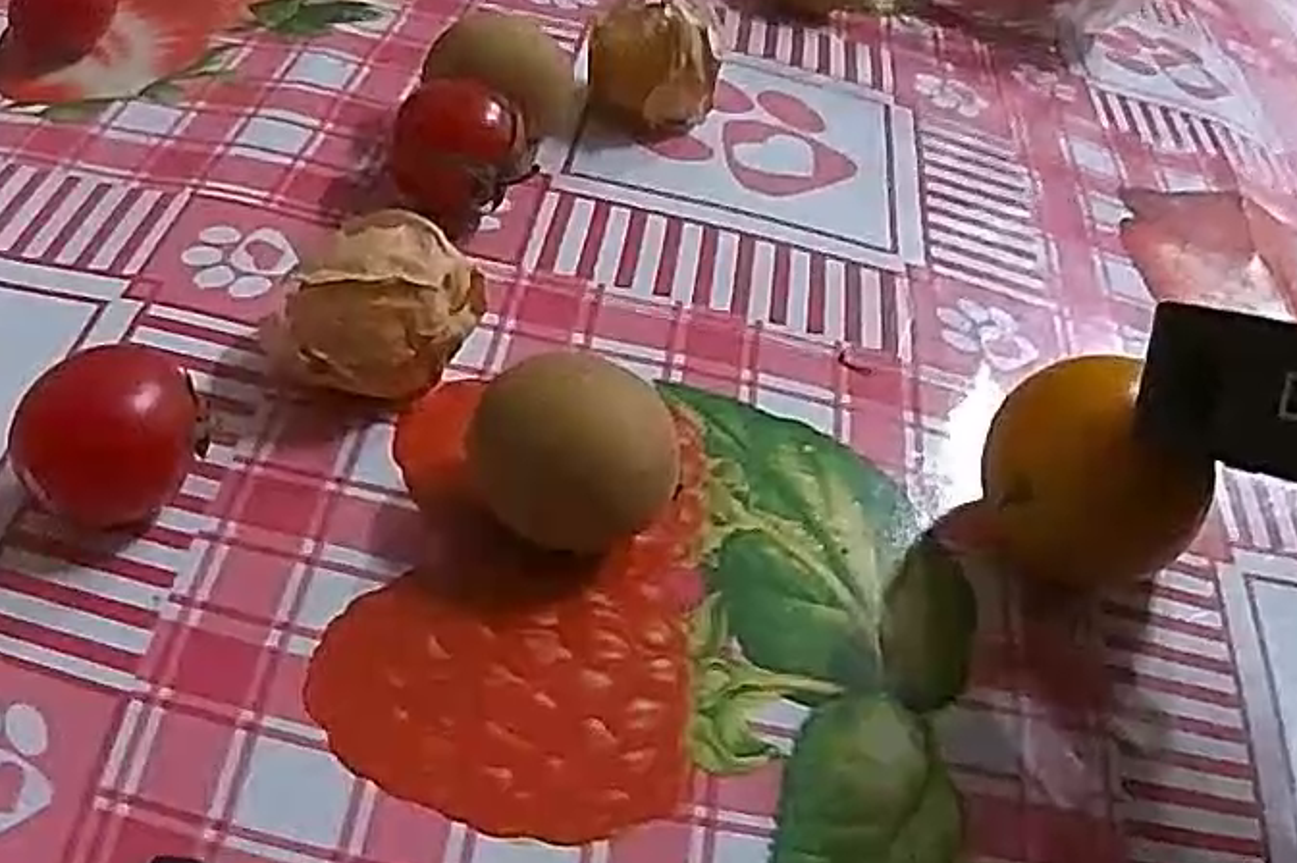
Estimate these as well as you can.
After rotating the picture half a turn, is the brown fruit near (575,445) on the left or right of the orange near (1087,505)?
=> Right.
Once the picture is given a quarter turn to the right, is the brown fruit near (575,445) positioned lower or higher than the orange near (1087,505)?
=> Higher.
